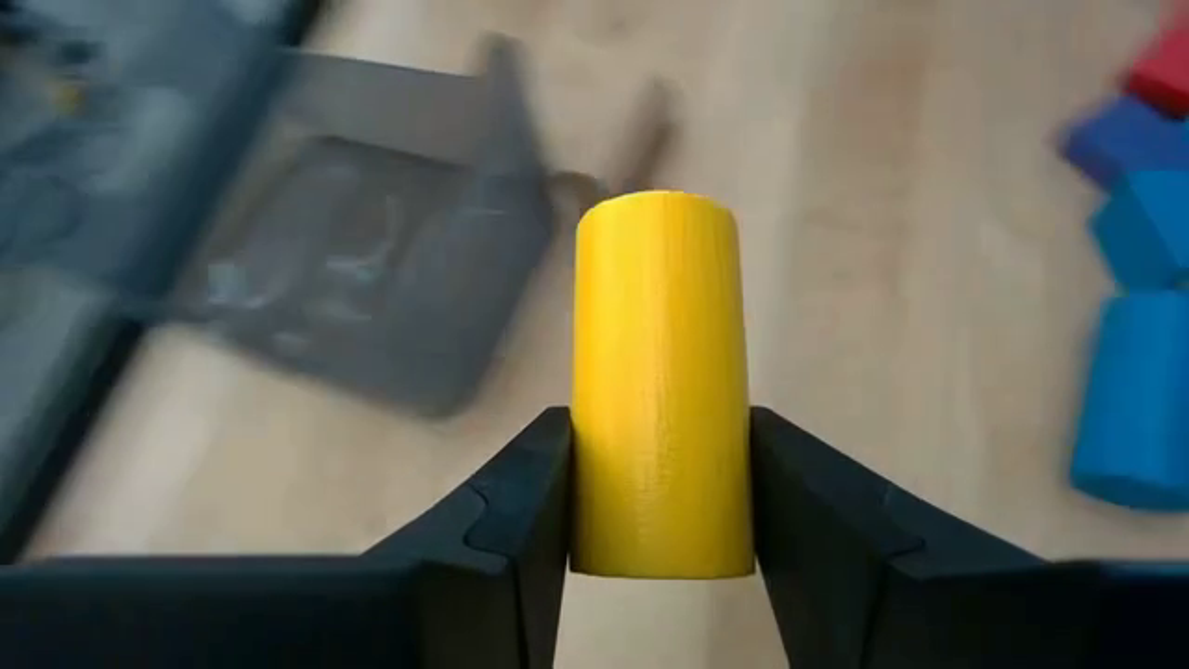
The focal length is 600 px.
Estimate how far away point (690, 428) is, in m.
0.088
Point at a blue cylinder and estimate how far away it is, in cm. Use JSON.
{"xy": [1128, 471], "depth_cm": 16.5}
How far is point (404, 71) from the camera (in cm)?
26.4
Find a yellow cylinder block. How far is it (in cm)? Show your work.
Position in the image: (662, 476)
Endpoints: (662, 192), (662, 577)
Span in the image = 577 - 192 = 385 px
Physical span ≈ 5.9 cm
Depth = focal length * physical span / span in the image = 600 * 5.9 / 385 = 9.2 cm
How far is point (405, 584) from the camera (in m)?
0.038
